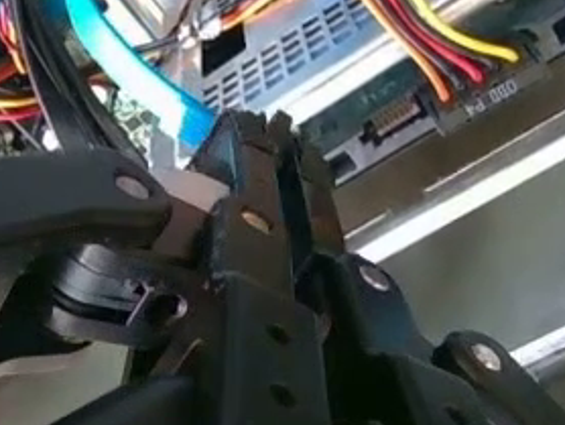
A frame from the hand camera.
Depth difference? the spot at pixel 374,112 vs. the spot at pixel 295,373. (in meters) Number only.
0.099
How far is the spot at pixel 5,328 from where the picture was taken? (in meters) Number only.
0.100
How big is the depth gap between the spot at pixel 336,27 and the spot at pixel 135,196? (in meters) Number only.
0.094
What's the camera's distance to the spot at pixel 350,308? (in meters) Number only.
0.118
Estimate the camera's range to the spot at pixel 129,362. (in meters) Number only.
0.109
